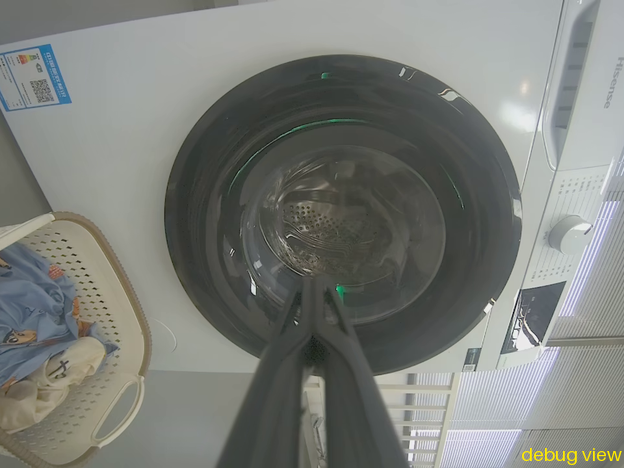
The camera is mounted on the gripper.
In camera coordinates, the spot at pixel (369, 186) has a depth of 0.462 meters.
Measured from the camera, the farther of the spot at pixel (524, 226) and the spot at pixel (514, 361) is the spot at pixel (514, 361).
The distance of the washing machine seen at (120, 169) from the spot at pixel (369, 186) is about 0.345 meters.
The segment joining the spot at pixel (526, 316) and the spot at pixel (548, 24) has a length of 0.422 meters.
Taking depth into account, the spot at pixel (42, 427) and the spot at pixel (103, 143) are 0.394 meters apart.
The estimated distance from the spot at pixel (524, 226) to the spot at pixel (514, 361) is 0.291 meters.
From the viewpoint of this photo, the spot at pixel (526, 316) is 0.515 meters away.
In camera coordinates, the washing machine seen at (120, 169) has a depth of 0.446 meters.
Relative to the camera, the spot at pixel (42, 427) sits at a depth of 0.417 meters.
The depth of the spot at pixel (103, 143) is 0.431 meters.
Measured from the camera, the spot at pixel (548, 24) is 0.328 meters away.
